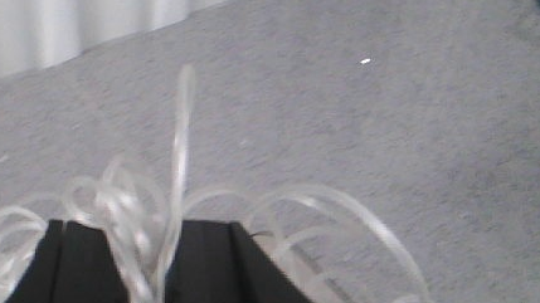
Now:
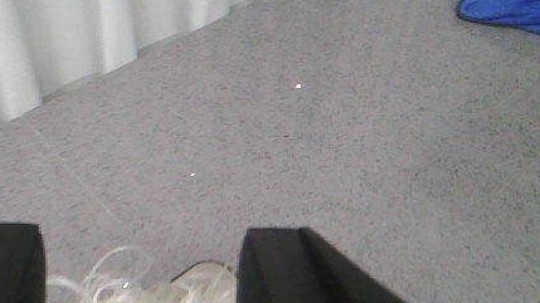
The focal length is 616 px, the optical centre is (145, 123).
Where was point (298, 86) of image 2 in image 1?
[365, 61]
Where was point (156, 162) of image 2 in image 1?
[204, 126]
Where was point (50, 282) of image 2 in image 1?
hidden
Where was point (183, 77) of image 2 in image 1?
[235, 41]
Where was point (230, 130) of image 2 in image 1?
[288, 99]
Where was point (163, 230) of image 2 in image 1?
[210, 198]
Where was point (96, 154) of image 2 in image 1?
[137, 111]
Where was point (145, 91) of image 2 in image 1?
[193, 52]
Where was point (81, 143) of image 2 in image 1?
[121, 99]
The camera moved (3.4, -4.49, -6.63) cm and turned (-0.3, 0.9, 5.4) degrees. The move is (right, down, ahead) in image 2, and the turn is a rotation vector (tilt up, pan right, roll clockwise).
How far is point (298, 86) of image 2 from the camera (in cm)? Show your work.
In image 1: (365, 61)
Lens distortion: small
Without the rotation = (365, 61) rotated by (0.3, -0.9, -5.4) degrees = (347, 38)
Parallax in x = 347 - 298 = 49 px
Pixels from centre = 347 - 145 = 202 px
Depth = (focal length * move right - pixels from centre * move ahead) / parallax = (616 * 3.4 - 202 * (-6.63)) / 49 = (2094.4 - (-1339.26)) / 49 = 3433.66 / 49 = 70.1 cm
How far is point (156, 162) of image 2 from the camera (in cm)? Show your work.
In image 1: (204, 126)
Lens distortion: small
Without the rotation = (204, 126) rotated by (0.3, -0.9, -5.4) degrees = (194, 118)
Parallax in y = 118 - 162 = -44 px
Pixels from centre = 118 - 123 = -5 px
Depth = (focal length * move down - pixels from centre * move ahead) / parallax = (616 * (-4.49) - (-5) * (-6.63)) / (-44) = (-2765.84 - 33.15) / (-44) = -2798.99 / (-44) = 63.6 cm
